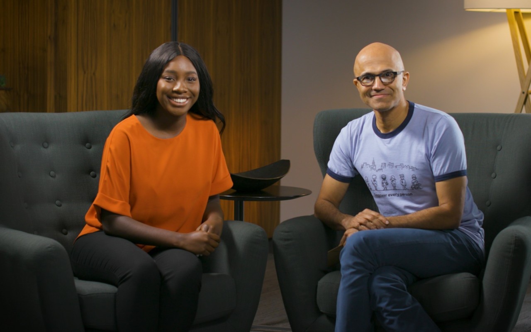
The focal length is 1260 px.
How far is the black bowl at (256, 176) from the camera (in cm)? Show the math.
Endpoints: (232, 186), (289, 170)
True size ~ 20.4 cm
Apparent size = sqrt((289 - 232)**2 + (186 - 170)**2) = 59 px
Distance from the camera = focal length * true size / apparent size = 1260 * 20.4 / 59 = 435.7 cm
